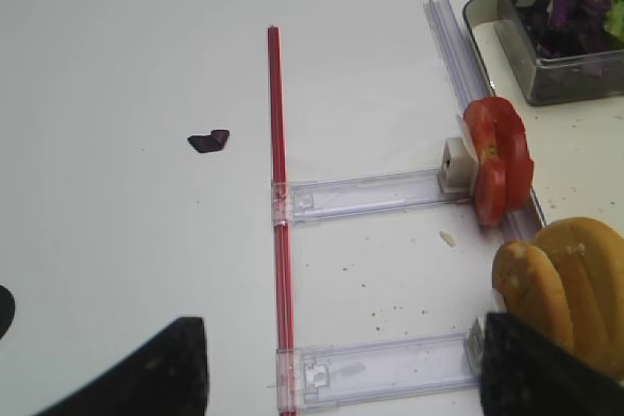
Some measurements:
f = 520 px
gripper has to go right for the plain bun halves @ (574, 293)?
Yes.
If the gripper moves 10 inches in the direction it points, is it still short of the plain bun halves @ (574, 293), or not?
No.
